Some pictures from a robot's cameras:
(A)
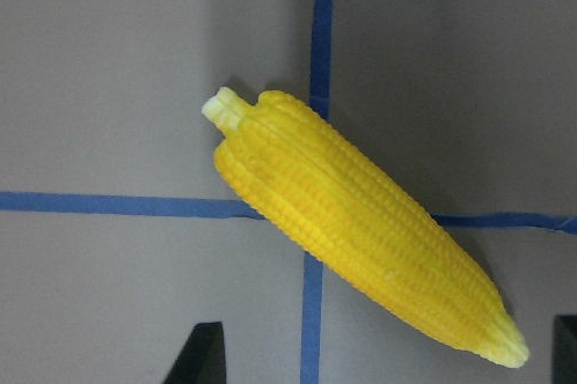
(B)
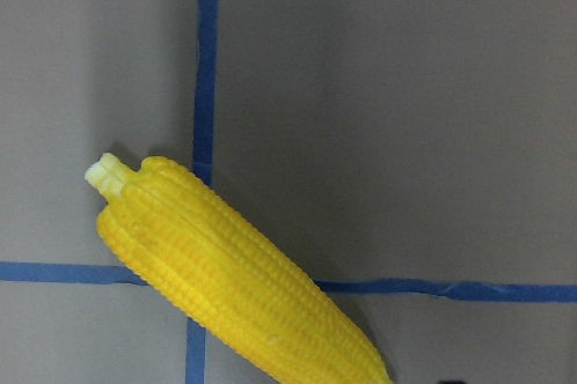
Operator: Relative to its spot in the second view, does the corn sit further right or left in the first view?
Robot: right
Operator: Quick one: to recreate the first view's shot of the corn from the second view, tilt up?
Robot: no
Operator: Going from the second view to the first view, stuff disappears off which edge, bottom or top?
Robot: top
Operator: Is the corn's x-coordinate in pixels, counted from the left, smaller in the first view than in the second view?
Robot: no
